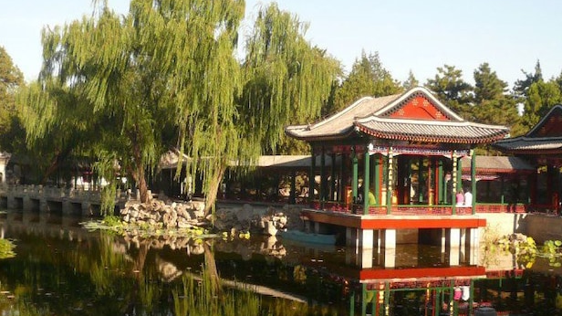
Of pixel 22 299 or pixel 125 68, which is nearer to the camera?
pixel 22 299

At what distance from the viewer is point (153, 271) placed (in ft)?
55.0

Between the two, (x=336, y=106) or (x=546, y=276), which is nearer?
(x=546, y=276)

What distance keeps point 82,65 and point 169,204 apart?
20.7ft

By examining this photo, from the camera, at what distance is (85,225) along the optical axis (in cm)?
2790

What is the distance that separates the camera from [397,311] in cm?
1287

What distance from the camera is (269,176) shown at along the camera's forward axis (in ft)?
103

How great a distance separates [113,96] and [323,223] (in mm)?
8916

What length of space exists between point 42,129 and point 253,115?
427 inches

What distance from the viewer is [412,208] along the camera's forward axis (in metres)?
21.1

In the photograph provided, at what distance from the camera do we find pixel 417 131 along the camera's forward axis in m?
21.4

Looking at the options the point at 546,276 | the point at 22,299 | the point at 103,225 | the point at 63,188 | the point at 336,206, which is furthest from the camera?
the point at 63,188

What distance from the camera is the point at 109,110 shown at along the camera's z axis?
26.7 m

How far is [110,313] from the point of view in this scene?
11831 millimetres

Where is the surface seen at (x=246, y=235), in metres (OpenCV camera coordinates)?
(-1.18, 2.65, 24.76)

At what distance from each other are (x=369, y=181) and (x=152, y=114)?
31.6 ft

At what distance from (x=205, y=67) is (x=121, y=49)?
312 cm

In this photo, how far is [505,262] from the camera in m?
20.1

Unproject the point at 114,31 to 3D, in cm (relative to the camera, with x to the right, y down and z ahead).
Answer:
(-596, -453, 2578)

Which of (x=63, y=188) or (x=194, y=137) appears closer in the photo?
(x=194, y=137)

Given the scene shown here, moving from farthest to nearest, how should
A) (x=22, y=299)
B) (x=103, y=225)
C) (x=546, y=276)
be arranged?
(x=103, y=225)
(x=546, y=276)
(x=22, y=299)

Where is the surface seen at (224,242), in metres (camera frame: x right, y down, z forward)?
(-1.81, 2.72, 23.22)

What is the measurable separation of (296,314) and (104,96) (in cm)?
1576
